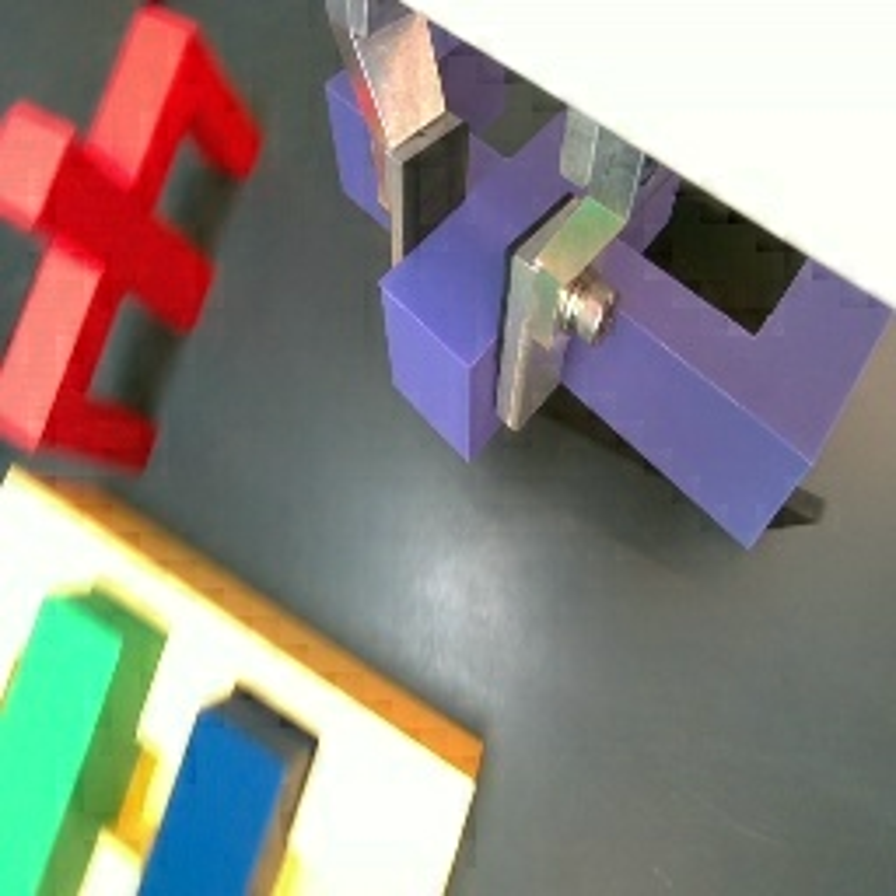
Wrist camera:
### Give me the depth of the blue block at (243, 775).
Depth: 0.188 m.

